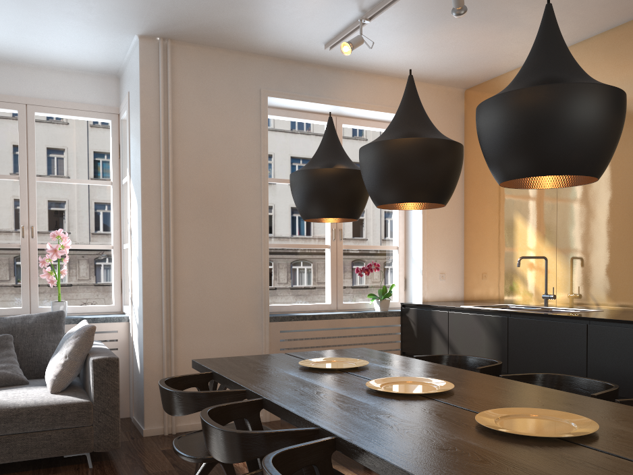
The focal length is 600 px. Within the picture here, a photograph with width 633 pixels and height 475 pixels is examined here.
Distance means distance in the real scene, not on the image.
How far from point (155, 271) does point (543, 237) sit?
292 cm

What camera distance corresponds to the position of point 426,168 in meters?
2.21

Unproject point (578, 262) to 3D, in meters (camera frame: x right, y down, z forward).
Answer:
(1.89, 0.18, 4.28)

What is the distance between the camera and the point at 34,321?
4.17m

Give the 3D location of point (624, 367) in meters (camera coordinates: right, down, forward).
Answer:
(1.65, 0.70, 3.13)

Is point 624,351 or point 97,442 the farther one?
point 97,442

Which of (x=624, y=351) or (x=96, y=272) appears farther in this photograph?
(x=96, y=272)

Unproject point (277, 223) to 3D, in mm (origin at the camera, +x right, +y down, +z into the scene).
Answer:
(-3448, -1177, 52624)

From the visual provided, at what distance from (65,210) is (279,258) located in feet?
65.9

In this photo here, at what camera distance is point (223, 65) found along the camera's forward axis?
453 cm

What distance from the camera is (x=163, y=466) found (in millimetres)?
3456

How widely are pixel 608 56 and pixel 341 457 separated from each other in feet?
10.6

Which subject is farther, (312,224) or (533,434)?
(312,224)

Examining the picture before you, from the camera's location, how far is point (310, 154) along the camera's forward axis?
53626mm

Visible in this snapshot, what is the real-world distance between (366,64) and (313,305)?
1.98 m

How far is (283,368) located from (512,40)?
2944 millimetres

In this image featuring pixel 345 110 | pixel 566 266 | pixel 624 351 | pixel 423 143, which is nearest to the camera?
pixel 423 143

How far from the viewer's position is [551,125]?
159 centimetres

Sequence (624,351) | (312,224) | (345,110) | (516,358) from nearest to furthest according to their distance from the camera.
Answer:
(624,351) → (516,358) → (345,110) → (312,224)

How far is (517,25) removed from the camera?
13.4 ft

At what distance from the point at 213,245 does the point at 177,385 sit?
5.88 ft

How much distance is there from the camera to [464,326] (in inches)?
170

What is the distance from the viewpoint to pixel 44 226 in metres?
54.2
